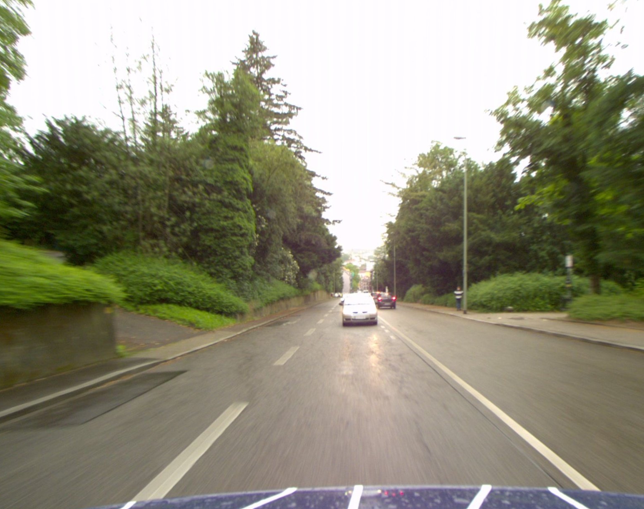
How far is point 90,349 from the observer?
30.3 ft

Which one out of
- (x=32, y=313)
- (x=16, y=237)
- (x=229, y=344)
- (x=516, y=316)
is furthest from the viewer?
(x=16, y=237)

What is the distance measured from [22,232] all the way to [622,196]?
119 feet

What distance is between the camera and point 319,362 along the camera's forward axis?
910 centimetres

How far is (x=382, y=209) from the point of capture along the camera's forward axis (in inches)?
1827

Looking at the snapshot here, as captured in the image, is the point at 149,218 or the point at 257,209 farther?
the point at 257,209

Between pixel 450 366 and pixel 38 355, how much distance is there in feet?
27.1

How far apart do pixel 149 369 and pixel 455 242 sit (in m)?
24.1

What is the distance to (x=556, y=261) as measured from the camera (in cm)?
2446

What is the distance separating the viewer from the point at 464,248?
26.1 m

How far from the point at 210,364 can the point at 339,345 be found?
12.9ft

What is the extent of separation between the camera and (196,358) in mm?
10991

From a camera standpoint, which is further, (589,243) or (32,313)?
(589,243)

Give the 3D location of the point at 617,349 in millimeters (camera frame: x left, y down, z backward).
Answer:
(-6810, 2149, -7864)

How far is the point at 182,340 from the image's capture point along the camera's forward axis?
14.3 meters

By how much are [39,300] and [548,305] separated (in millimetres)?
22647

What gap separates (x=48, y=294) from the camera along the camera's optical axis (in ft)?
26.3

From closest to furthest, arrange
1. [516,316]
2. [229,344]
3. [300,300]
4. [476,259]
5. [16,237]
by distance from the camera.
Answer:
[229,344] < [516,316] < [476,259] < [16,237] < [300,300]

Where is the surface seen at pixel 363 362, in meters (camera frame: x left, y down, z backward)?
(-1.03, 2.58, -8.80)

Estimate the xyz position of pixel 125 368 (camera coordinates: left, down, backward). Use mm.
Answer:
(4667, 2762, -9400)

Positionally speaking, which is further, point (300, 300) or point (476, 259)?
point (300, 300)

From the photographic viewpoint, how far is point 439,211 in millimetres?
29409

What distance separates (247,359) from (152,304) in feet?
30.5
